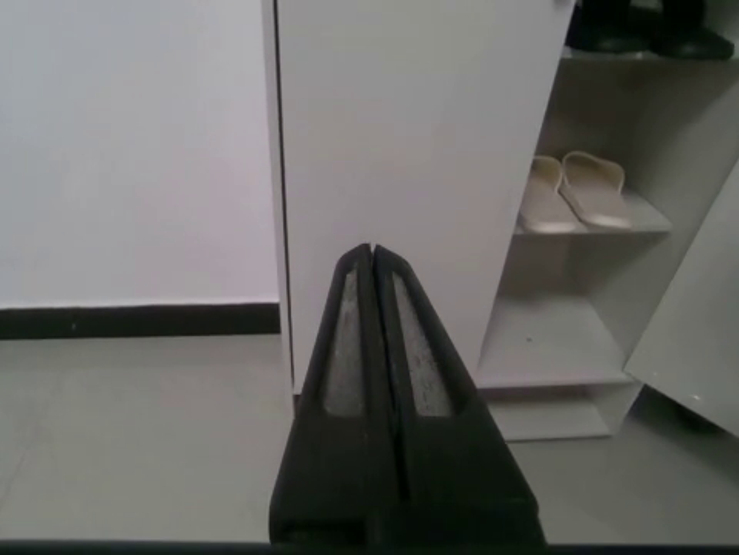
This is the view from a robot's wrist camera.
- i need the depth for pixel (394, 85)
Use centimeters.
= 39.8
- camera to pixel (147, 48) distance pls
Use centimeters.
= 57.9
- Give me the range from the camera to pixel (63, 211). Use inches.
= 26.7
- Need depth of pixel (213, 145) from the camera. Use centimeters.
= 65.8
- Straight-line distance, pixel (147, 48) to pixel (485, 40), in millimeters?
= 408
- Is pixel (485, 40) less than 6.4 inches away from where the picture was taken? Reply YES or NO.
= NO.
